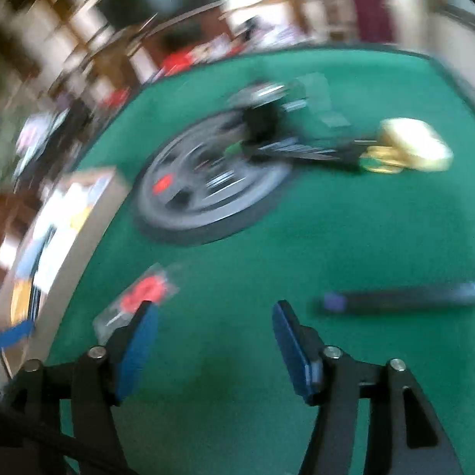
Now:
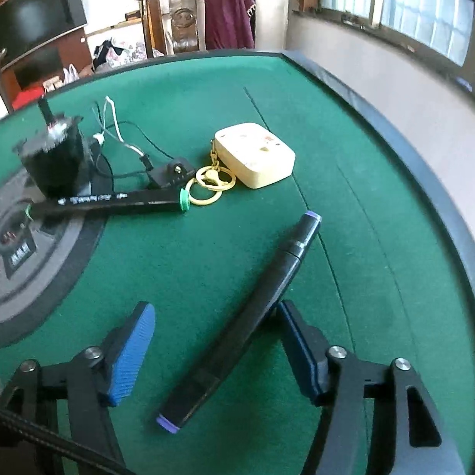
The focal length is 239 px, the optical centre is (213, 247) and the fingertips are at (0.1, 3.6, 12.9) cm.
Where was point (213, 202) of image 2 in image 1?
[384, 172]
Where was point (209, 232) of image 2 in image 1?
[381, 192]
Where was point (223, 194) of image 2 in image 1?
[391, 168]
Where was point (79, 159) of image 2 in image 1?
[280, 117]
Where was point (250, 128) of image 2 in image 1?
[416, 124]
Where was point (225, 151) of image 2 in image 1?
[394, 135]
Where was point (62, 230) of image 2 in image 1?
[266, 168]
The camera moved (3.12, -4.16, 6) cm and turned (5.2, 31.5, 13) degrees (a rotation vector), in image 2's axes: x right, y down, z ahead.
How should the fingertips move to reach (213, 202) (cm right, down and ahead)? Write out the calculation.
Match in image 1: (384, 172)
Lens distortion: too large to triangulate
Depth ~ 17.1 cm
Right of the camera = (x - centre x) * depth / focal length = (213 - 213) * 17.1 / 239 = 0.0 cm
Down from the camera = (y - centre y) * depth / focal length = (202 - 247) * 17.1 / 239 = -3.2 cm
Offset = (right, down, depth) - fingertips = (0.0, -3.2, 17.1) - (0.1, 3.6, 12.9) = (-0.1, -6.8, 4.2) cm
Would the fingertips close on that exact spot? no
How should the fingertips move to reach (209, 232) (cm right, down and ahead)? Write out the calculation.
Match in image 1: (381, 192)
Lens distortion: too large to triangulate
Depth ~ 15.9 cm
Right of the camera = (x - centre x) * depth / focal length = (209 - 213) * 15.9 / 239 = -0.3 cm
Down from the camera = (y - centre y) * depth / focal length = (232 - 247) * 15.9 / 239 = -1.0 cm
Offset = (right, down, depth) - fingertips = (-0.3, -1.0, 15.9) - (0.1, 3.6, 12.9) = (-0.4, -4.6, 3.0) cm
Would the fingertips close on that exact spot? no
